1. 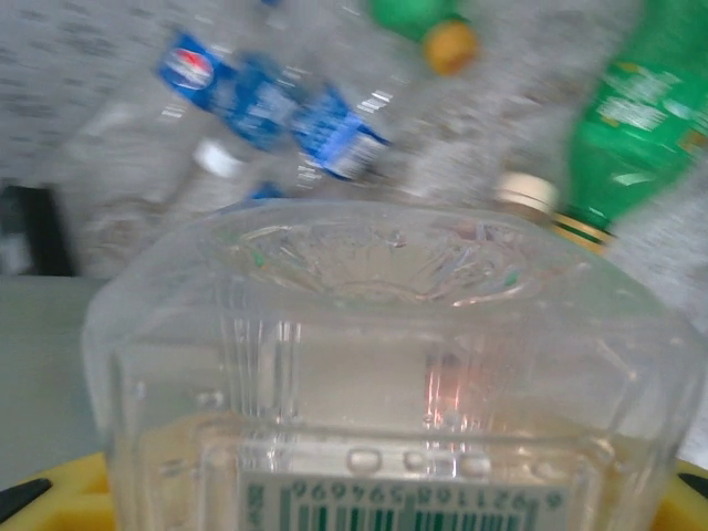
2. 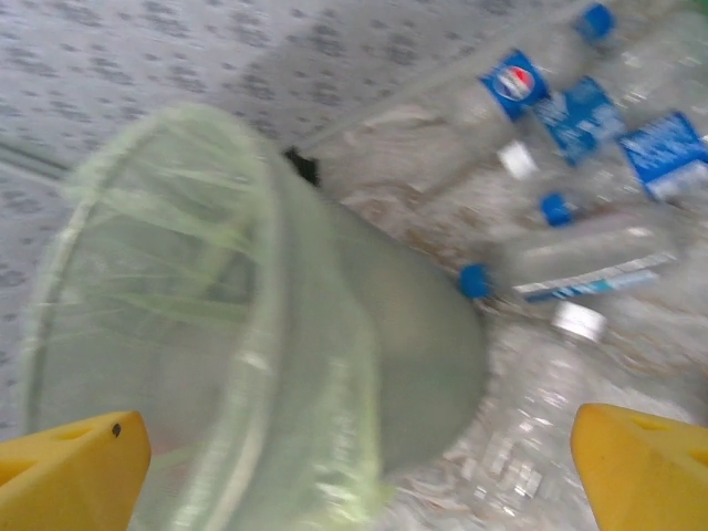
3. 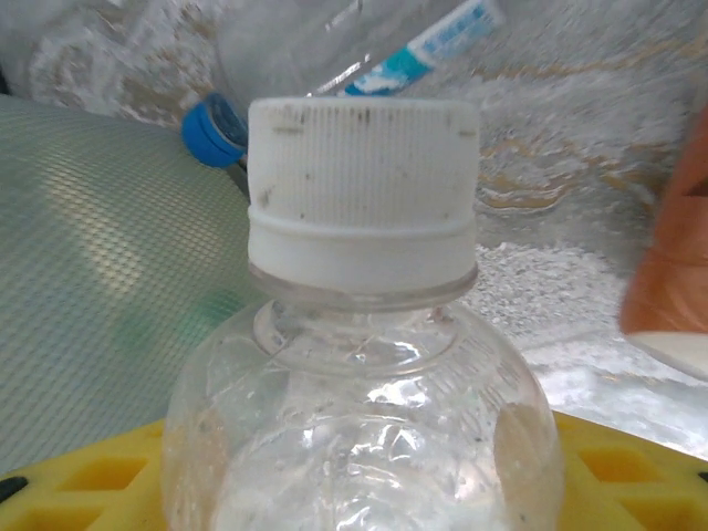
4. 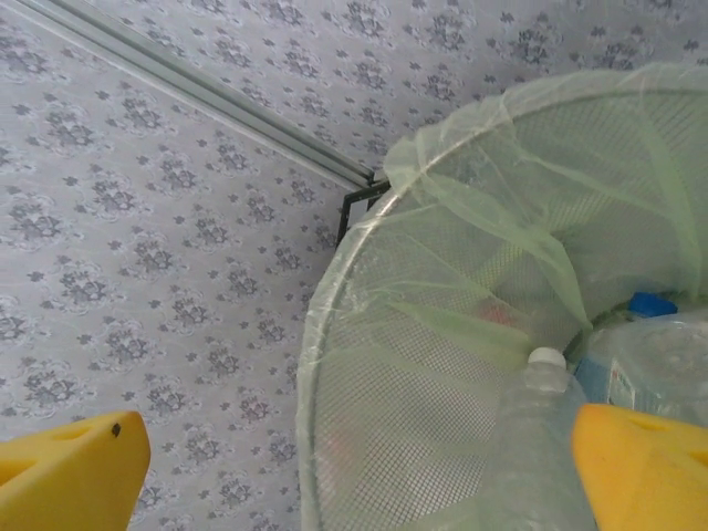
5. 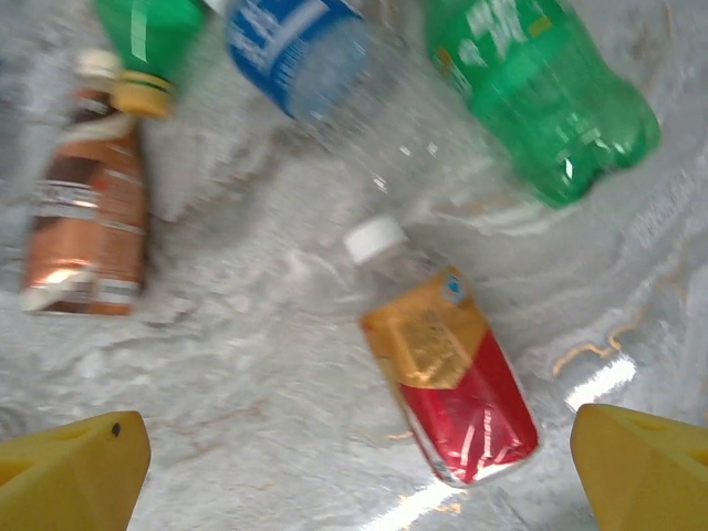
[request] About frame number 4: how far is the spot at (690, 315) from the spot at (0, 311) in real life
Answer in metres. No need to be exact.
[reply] approximately 0.64 m
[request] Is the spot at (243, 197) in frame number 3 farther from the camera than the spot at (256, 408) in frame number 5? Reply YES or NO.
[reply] NO
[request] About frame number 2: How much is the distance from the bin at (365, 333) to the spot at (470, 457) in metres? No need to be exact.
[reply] approximately 0.26 m
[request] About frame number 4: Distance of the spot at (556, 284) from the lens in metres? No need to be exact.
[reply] approximately 0.32 m
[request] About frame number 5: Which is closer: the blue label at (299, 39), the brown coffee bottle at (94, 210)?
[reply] the blue label
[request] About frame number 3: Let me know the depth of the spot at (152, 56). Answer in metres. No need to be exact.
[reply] approximately 0.26 m
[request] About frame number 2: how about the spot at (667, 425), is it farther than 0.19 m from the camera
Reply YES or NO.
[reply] NO
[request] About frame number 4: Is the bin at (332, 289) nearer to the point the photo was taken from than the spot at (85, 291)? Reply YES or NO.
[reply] YES
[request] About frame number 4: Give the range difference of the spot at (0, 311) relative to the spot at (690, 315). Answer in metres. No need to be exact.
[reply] approximately 0.13 m
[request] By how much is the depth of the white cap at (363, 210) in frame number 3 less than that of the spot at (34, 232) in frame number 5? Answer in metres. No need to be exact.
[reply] 0.17 m
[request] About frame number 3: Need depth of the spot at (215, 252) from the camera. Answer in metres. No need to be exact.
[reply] approximately 0.19 m
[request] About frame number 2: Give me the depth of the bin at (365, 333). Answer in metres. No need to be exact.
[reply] approximately 0.19 m
